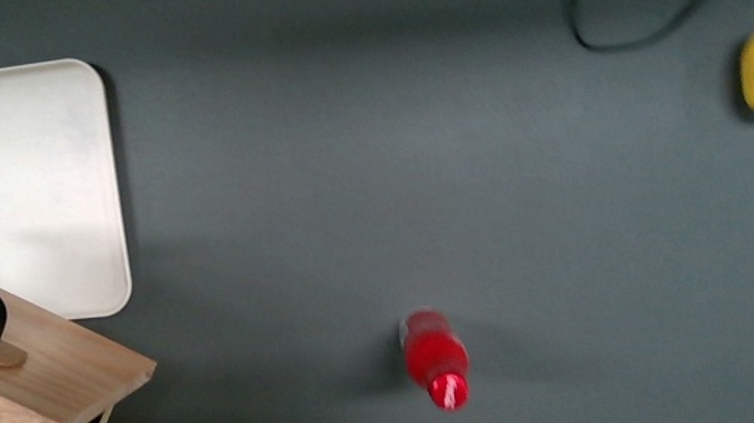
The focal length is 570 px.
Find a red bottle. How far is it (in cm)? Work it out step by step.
Location: (434, 352)
Opposite edges: (412, 375), (461, 344)
Size in pixels = √((461 − 412)² + (375 − 344)²) = 58 px
Real size ≈ 4.7 cm
Depth = focal length × real size / size in pixels = 570 × 4.7 / 58 = 46.2 cm
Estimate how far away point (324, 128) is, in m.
0.58
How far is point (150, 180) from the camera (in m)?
0.59
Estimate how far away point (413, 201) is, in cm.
58.2
